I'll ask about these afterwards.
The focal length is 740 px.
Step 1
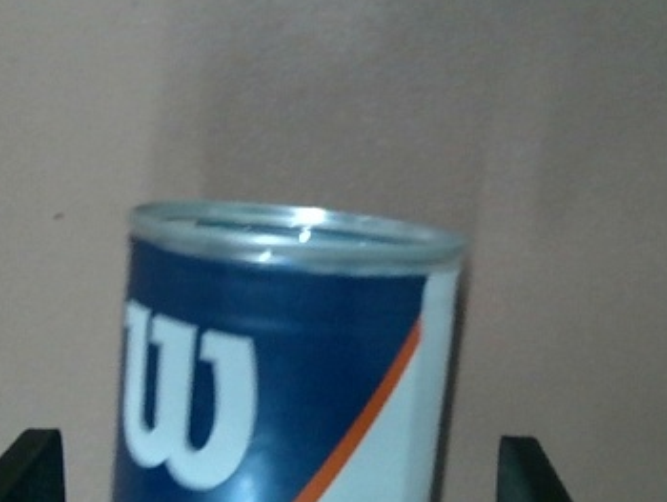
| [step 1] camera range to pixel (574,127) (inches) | 7.7 |
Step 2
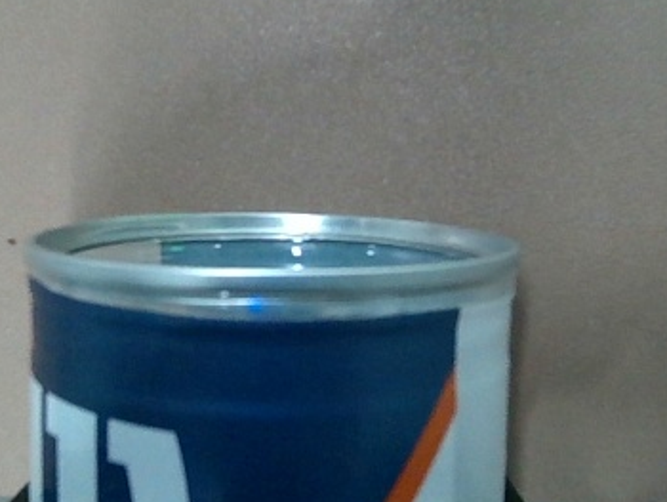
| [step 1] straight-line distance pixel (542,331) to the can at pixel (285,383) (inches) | 3.7 |
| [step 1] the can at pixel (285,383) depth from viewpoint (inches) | 5.4 |
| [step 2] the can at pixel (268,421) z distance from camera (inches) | 3.6 |
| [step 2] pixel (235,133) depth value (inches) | 6.1 |
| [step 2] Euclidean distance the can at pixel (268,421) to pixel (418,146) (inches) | 3.0 |
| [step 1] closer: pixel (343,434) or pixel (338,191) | pixel (343,434) |
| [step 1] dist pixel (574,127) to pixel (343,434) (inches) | 4.2 |
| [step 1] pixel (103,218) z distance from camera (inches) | 8.4 |
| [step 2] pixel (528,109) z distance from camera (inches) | 5.7 |
